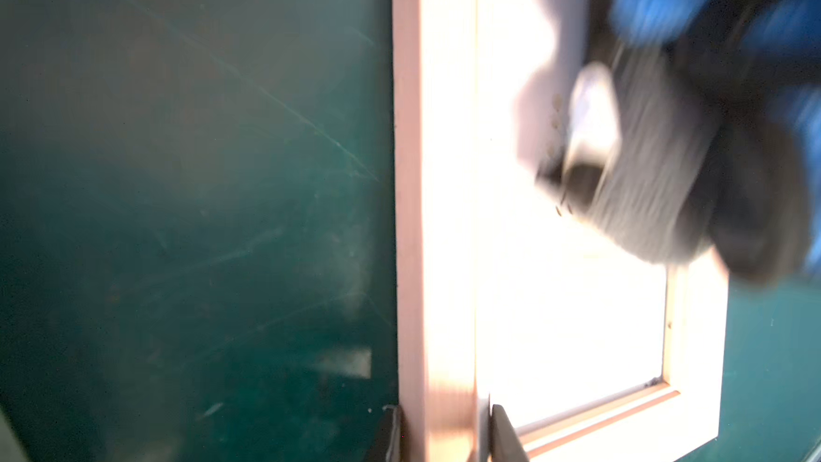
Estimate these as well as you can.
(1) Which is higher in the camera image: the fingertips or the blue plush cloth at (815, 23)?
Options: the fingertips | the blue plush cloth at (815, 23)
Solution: the blue plush cloth at (815, 23)
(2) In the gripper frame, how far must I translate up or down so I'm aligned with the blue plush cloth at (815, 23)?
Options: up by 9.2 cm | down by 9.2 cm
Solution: up by 9.2 cm
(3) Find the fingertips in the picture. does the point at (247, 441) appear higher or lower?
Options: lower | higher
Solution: lower
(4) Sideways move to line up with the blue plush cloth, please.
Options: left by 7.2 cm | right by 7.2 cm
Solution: right by 7.2 cm
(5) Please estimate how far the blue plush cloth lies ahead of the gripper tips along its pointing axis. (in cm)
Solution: 0.9 cm
